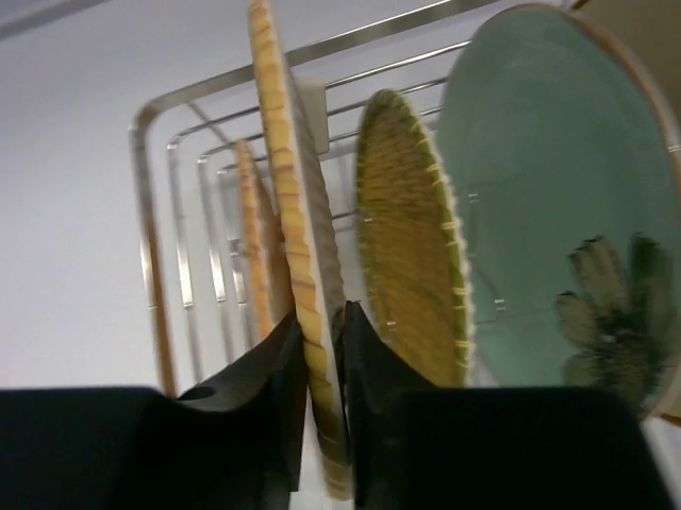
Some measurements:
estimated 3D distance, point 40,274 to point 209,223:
0.18 m.
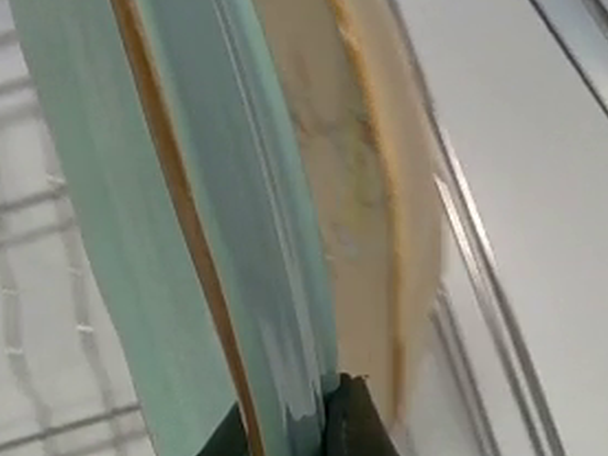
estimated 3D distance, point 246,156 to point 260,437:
0.04 m.
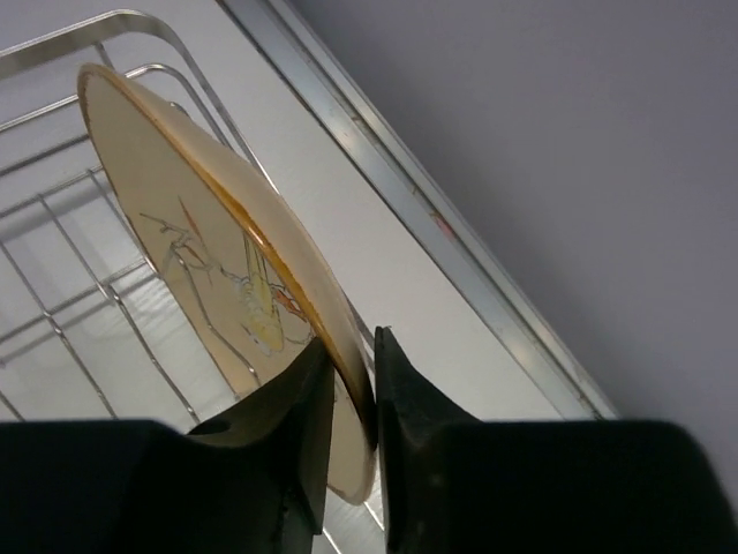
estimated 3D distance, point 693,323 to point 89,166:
0.39 m.
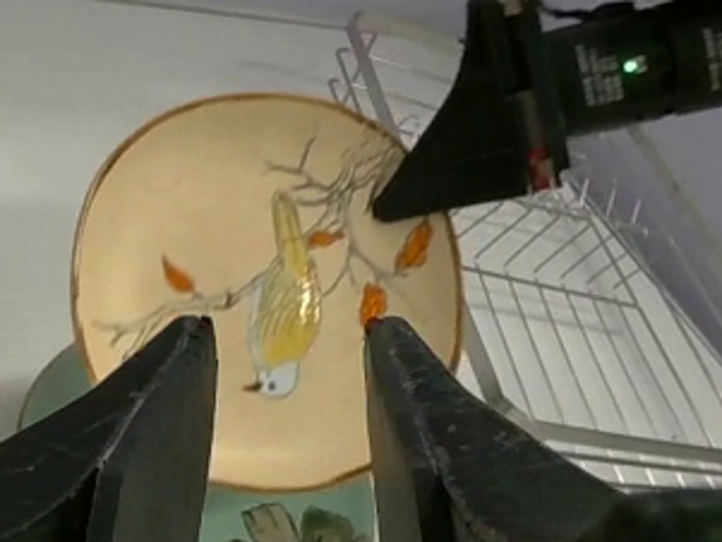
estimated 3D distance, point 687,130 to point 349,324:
0.60 m.
